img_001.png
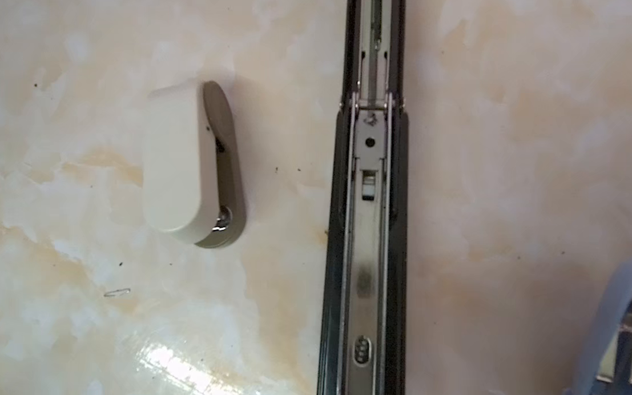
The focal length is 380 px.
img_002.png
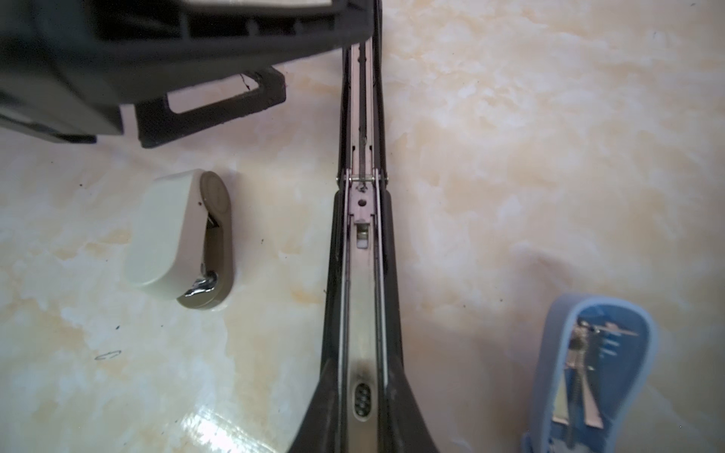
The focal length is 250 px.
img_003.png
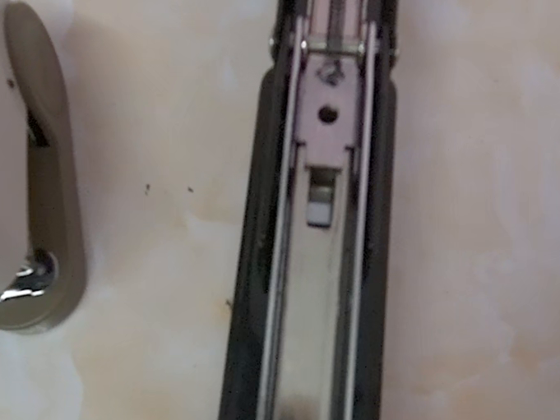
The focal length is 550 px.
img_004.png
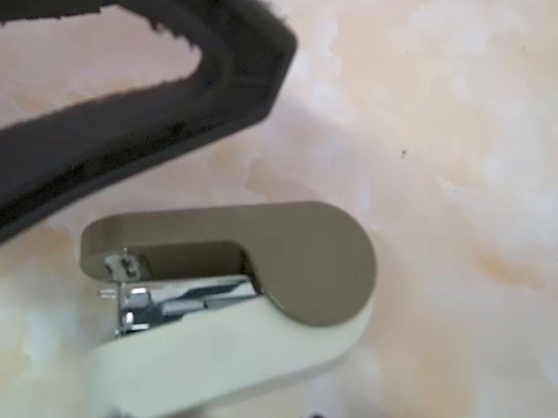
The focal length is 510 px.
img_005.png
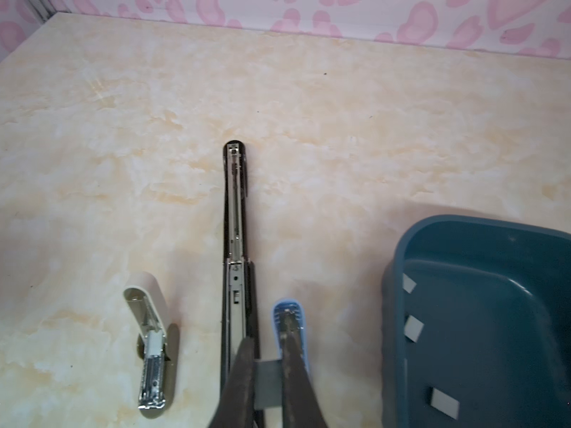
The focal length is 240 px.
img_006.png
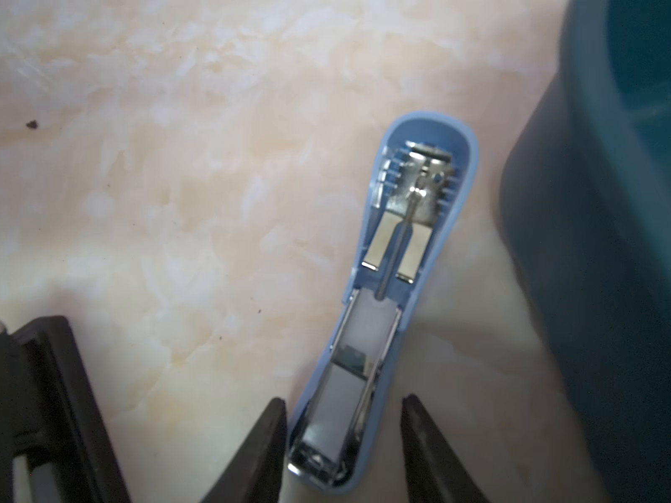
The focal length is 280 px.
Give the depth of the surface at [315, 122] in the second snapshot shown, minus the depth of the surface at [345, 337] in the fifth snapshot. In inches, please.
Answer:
-2.0 inches
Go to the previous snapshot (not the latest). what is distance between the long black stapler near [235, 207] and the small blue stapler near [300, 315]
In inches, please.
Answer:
4.7 inches
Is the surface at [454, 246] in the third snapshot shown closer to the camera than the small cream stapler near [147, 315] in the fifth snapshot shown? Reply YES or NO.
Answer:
YES
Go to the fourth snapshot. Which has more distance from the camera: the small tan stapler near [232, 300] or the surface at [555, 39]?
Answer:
The surface at [555, 39]
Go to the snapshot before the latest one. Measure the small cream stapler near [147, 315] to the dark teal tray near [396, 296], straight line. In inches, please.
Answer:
7.6 inches
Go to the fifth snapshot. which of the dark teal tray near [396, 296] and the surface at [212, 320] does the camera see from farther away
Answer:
The surface at [212, 320]
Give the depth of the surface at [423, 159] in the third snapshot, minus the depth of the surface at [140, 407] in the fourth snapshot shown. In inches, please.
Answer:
1.3 inches
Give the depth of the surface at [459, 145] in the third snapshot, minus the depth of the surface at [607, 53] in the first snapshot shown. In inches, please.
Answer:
-0.9 inches
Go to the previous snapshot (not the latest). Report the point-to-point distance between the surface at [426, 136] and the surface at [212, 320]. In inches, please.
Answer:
13.1 inches
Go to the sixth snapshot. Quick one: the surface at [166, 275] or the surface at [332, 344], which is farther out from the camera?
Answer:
The surface at [166, 275]
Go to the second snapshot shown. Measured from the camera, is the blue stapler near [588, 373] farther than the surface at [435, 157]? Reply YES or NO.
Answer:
NO
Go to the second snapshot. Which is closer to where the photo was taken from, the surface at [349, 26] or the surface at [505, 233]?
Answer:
The surface at [349, 26]
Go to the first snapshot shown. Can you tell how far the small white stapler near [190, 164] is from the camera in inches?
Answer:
5.7 inches
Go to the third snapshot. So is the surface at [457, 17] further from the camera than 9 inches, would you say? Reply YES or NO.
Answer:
NO
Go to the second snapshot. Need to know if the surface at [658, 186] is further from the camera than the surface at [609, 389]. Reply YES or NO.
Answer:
YES
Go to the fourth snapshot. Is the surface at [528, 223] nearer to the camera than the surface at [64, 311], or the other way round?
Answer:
The surface at [64, 311]
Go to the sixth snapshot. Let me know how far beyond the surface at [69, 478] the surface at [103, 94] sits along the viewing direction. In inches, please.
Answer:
2.2 inches
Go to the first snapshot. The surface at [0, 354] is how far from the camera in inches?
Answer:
7.5 inches
